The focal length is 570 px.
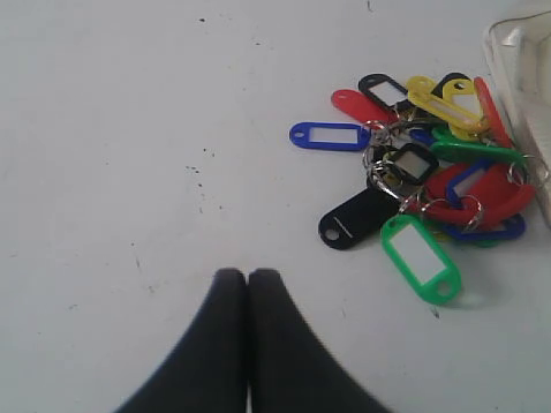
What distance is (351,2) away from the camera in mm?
445

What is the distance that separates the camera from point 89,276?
0.270m

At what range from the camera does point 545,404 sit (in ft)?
0.797

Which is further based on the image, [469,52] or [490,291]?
[469,52]

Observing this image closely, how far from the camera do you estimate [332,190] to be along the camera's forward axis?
1.028 ft

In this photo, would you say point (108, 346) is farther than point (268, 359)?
Yes

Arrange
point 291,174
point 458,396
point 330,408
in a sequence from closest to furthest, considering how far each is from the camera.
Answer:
1. point 330,408
2. point 458,396
3. point 291,174

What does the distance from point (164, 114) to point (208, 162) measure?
5.2cm

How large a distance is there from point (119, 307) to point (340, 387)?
200 mm

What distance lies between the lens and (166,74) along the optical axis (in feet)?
1.245

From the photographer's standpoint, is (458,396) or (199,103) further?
(199,103)

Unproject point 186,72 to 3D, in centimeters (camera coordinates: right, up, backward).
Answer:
(-6.1, 9.2, -38.2)

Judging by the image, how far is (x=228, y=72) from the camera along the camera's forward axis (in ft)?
1.257

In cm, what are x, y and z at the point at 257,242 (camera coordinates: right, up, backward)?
(-0.9, -1.8, -28.8)

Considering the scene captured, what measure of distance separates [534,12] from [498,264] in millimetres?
203

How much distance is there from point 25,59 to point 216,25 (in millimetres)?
140

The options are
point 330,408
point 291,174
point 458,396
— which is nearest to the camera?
point 330,408

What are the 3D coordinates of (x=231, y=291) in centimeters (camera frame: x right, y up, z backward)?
(-0.8, -1.5, -10.4)

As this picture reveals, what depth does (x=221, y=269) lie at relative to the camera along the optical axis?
273 millimetres

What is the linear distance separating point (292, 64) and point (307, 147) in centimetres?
8.7

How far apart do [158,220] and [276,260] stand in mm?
65

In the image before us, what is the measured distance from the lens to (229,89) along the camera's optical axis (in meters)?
0.371

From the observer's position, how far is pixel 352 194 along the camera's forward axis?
31.2 centimetres
